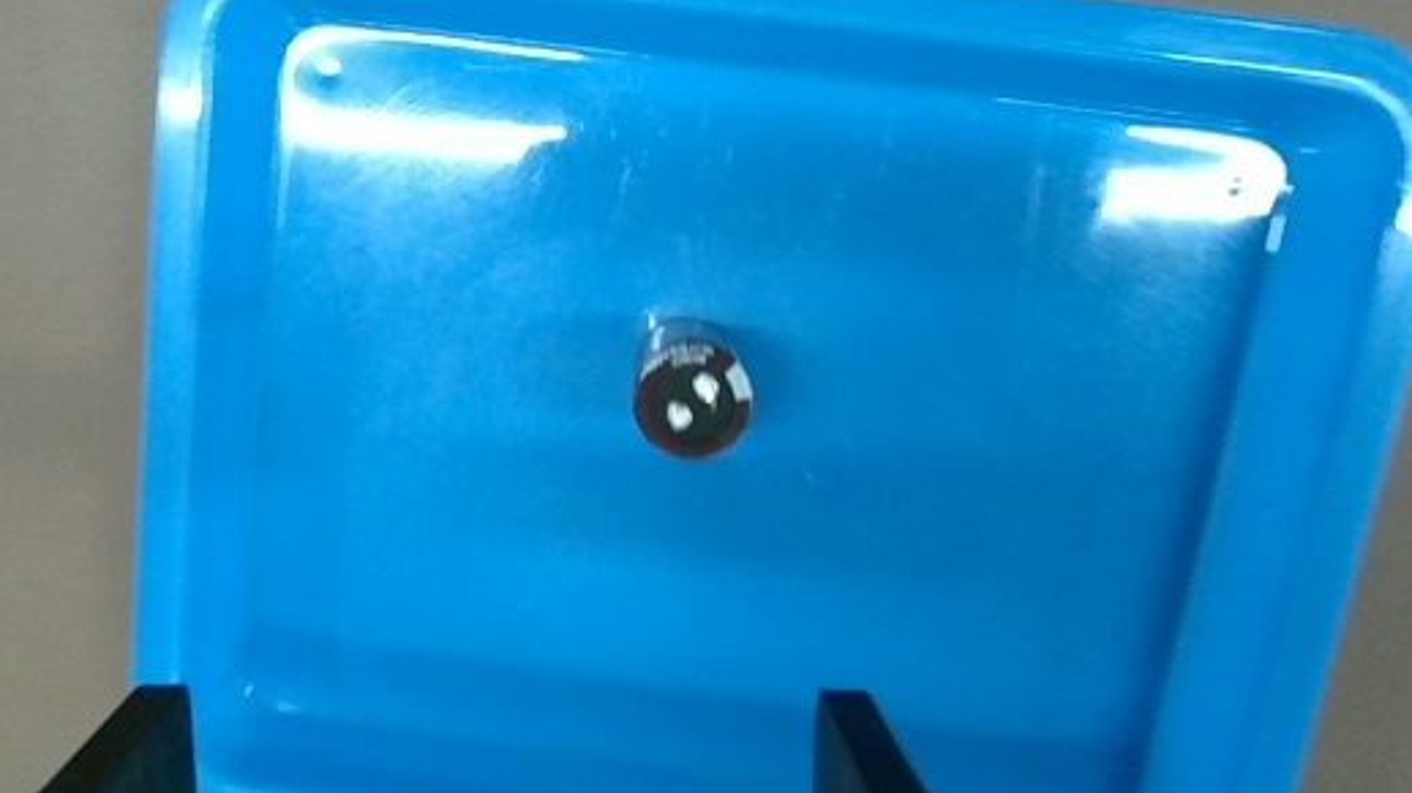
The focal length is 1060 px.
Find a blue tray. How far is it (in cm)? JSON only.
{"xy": [1061, 271], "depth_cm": 30.0}
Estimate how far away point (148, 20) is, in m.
0.303
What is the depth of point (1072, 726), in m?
0.324
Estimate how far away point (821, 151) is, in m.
0.298
